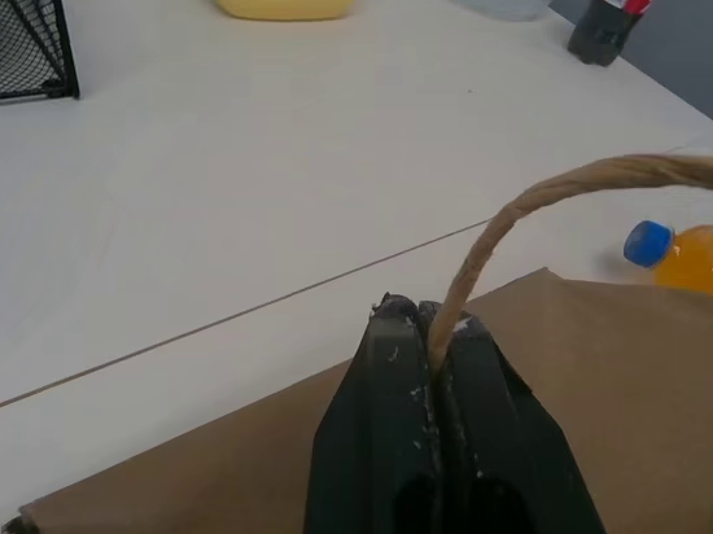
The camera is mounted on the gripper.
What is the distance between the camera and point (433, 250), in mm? 333mm
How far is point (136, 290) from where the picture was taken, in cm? 26.8cm
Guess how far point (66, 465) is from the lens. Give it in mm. 208mm
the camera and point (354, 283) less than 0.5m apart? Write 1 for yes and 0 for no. 1
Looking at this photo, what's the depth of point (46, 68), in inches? 14.5in
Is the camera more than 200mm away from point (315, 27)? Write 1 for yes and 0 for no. 1
